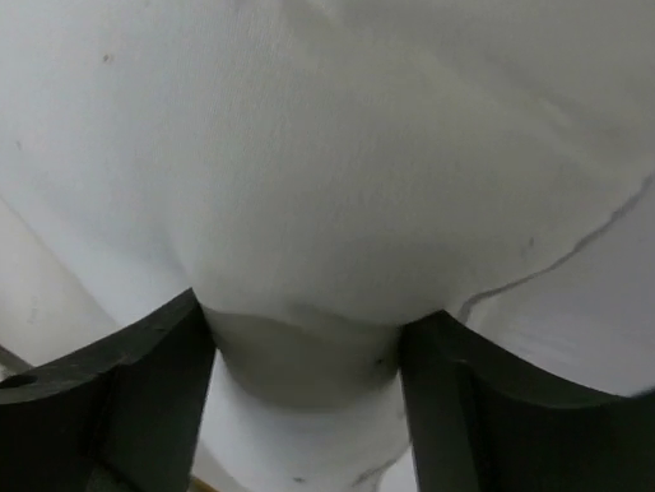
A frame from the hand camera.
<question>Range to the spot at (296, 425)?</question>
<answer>approx. 0.140 m</answer>
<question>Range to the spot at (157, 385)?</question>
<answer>approx. 0.094 m</answer>
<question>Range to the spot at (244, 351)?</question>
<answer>approx. 0.129 m</answer>
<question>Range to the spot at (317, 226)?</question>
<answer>approx. 0.114 m</answer>
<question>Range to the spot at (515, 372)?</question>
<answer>approx. 0.082 m</answer>
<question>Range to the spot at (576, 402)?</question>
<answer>approx. 0.062 m</answer>
